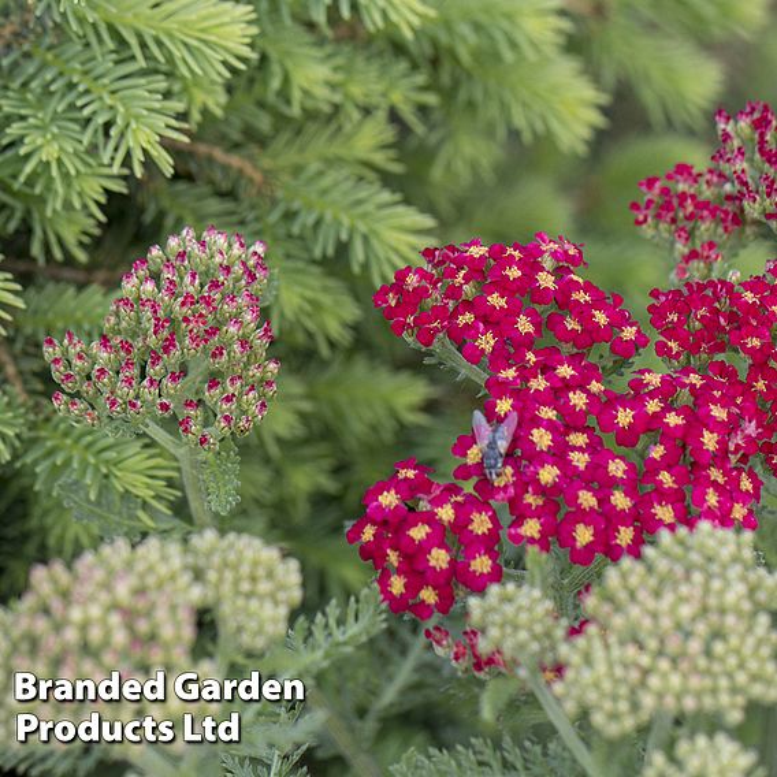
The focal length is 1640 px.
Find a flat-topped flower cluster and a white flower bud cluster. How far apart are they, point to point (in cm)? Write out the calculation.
Flat-topped flower cluster: pixel (561, 424), depth ≈ 20.6 cm
White flower bud cluster: pixel (248, 587), depth ≈ 19.2 cm
Offset in the image plane ≈ 4.3 cm
Depth offset = 20.6 − 19.2 = 1.4 cm
Distance = √(offset in the image plane² + depth offset²) = √(4.3² + 1.4²) = 4.5 cm
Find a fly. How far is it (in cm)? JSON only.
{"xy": [494, 441], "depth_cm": 20.4}
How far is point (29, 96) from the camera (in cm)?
24.0
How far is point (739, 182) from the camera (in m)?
0.235
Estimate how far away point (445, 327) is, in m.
0.220
